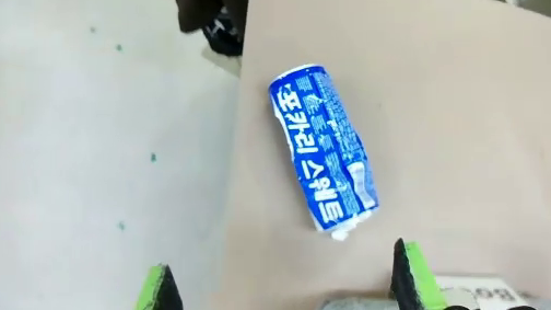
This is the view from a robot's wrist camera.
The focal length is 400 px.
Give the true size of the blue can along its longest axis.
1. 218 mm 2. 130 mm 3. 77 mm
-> 2
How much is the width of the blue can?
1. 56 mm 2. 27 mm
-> 1
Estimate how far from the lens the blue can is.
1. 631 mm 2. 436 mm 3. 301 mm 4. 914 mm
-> 3
